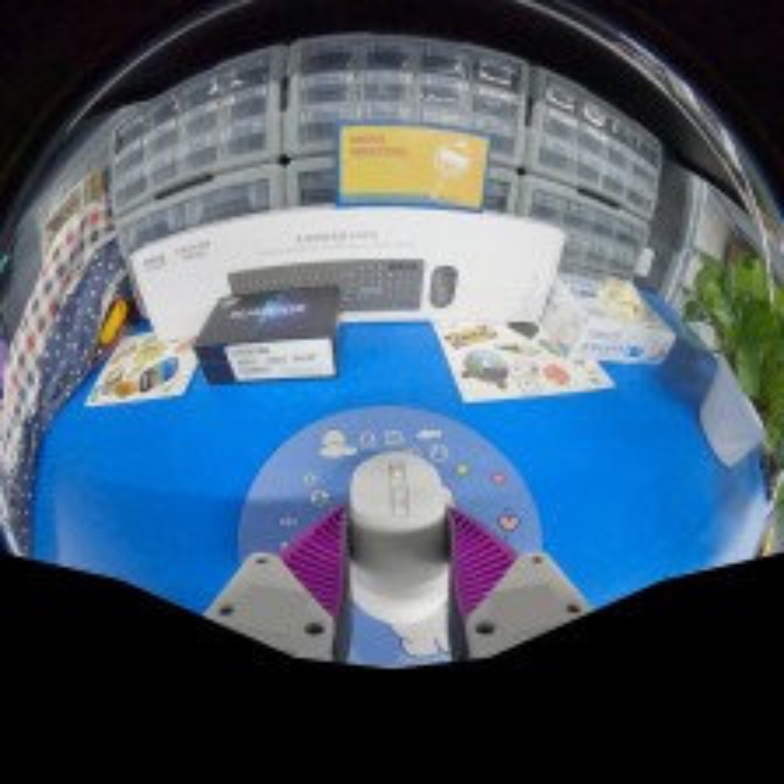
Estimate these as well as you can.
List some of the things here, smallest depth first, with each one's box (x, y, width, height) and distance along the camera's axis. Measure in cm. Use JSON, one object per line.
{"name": "yellow box", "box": [336, 122, 154, 88], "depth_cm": 22.8}
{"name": "black box", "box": [192, 287, 148, 98], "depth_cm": 25.7}
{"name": "grey plastic drawer cabinet", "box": [119, 164, 165, 95], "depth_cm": 27.3}
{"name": "grey plastic drawer cabinet", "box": [287, 158, 231, 56], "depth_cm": 27.7}
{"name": "sticker sheet", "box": [88, 332, 108, 74], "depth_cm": 30.0}
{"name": "white tissue box", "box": [542, 273, 134, 91], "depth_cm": 30.6}
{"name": "white keyboard box", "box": [130, 206, 434, 134], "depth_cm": 31.6}
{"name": "sticker sheet", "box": [434, 322, 178, 80], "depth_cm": 32.0}
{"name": "grey plastic drawer cabinet", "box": [518, 175, 130, 105], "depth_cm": 35.1}

